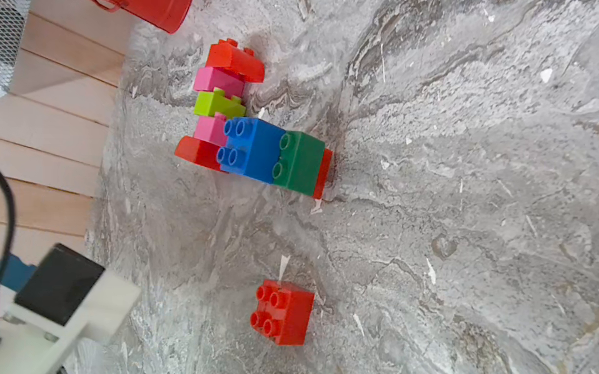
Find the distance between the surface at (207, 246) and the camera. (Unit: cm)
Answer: 40.9 cm.
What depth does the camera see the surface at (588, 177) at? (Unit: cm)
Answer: 15.1 cm.
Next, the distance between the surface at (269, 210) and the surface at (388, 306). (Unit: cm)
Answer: 14.4 cm.
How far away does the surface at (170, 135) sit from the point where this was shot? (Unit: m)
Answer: 0.547 m.
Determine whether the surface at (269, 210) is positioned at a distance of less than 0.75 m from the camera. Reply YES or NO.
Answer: YES.
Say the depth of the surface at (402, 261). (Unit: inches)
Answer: 8.6 in.
